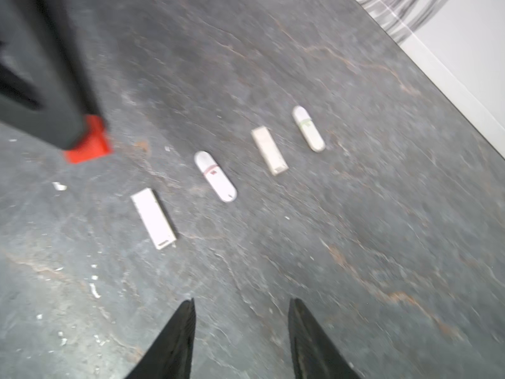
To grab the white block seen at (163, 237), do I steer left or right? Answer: left
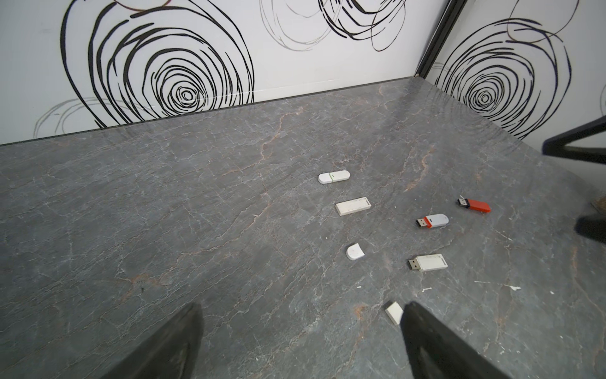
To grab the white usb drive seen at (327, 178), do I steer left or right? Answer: right
